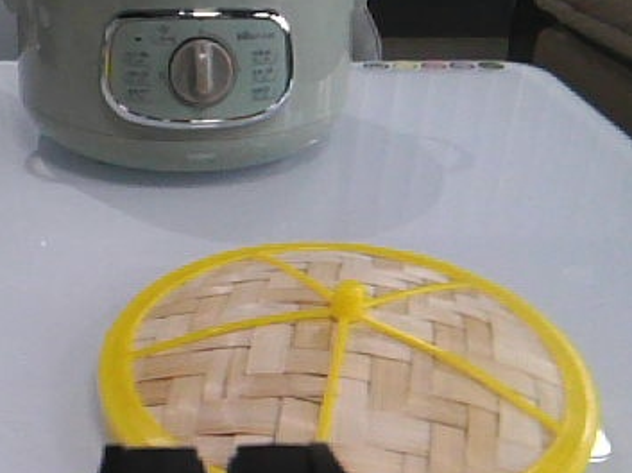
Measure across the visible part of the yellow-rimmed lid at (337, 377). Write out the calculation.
True size ≈ 21.4 cm
Edge pixels: (133, 302), (584, 469)
Size in pixels = √((584 − 133)² + (469 − 302)²) = 481 px
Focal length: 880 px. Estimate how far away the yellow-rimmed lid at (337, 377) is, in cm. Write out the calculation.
Distance from the camera = focal length × true size ÷ size in pixels = 880 × 21.4 ÷ 481 = 39.2 cm
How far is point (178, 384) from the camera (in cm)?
37.1
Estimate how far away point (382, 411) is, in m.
0.349
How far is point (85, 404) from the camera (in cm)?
40.0
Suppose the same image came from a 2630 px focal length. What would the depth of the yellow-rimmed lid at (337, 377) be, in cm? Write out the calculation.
Distance from the camera = focal length × true size ÷ size in pixels = 2630 × 21.4 ÷ 481 = 117.0 cm
